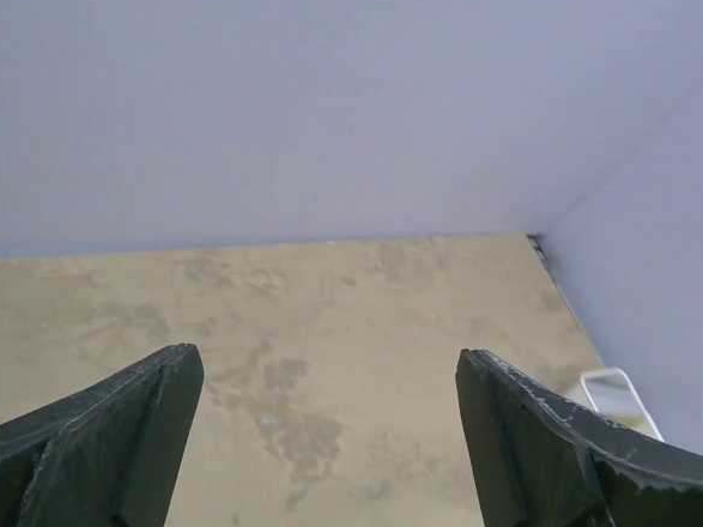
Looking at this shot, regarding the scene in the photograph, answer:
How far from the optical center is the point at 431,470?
24.69 inches

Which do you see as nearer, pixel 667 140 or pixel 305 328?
pixel 305 328

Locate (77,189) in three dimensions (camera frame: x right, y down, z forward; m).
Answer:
(-0.287, -0.077, 0.539)

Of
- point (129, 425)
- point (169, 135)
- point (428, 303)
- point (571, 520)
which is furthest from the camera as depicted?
point (428, 303)

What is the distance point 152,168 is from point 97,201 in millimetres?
75

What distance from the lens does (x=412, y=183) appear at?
725mm

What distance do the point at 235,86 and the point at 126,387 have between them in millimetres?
446

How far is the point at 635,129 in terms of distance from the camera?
78.8 cm

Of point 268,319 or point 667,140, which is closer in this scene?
point 268,319

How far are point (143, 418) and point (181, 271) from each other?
0.57m

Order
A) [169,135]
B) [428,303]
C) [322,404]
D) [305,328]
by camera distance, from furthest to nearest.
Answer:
[428,303]
[305,328]
[322,404]
[169,135]

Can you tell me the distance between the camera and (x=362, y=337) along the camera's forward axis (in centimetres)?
70.0

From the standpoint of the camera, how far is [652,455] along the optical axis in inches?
2.88

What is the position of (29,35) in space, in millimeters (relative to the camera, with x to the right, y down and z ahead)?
(-251, -177, 400)

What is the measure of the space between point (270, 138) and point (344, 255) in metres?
0.25

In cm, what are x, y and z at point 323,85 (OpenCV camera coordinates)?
(-2.8, -18.2, 53.2)

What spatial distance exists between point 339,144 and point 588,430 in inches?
21.92

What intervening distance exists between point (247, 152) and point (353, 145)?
5.08 inches

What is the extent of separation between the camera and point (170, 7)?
417 mm

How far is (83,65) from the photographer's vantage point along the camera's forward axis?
433 mm

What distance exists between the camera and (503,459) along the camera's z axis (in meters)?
0.11

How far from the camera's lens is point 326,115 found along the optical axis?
1.858 feet

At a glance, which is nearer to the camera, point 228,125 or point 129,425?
point 129,425
